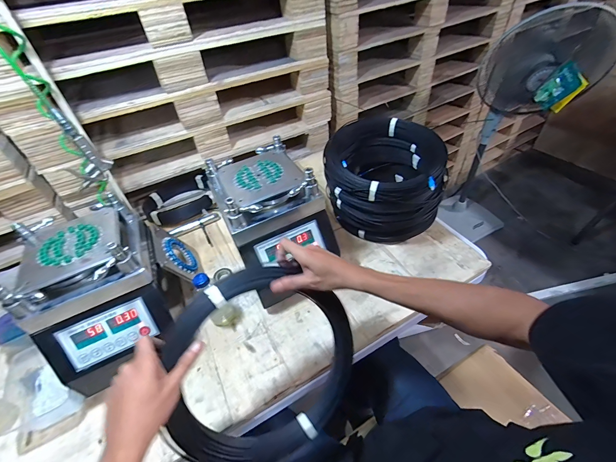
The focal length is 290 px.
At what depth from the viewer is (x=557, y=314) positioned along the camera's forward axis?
343mm

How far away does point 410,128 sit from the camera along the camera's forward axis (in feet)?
2.715

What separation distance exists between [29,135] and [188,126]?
0.427 metres

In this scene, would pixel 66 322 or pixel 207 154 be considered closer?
pixel 66 322

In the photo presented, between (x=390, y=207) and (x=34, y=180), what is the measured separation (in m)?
1.087

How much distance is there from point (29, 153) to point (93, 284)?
2.029ft

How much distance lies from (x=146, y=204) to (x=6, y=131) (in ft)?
1.299

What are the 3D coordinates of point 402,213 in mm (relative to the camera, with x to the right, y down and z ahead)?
(239, -46, 738)

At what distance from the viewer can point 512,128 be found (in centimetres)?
202.2

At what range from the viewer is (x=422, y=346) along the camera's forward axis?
1392mm

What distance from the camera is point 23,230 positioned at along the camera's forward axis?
0.602m

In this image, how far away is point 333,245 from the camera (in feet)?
2.287

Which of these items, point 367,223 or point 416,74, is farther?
point 416,74

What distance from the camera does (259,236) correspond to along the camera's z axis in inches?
25.77

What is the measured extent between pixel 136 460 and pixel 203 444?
114mm

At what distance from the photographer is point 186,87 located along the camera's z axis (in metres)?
0.935

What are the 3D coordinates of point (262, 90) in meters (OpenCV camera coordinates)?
(-0.188, -0.584, 1.218)

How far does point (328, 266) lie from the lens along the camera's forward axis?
0.457 metres

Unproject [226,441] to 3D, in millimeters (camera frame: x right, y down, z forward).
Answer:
(-126, 328, 457)

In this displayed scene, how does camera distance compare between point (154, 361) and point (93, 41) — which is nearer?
point (154, 361)

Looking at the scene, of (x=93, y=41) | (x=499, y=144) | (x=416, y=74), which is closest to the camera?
(x=93, y=41)

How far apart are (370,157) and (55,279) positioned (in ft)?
2.805

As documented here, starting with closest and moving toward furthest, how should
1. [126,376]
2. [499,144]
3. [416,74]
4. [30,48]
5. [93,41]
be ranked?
[126,376]
[30,48]
[93,41]
[416,74]
[499,144]
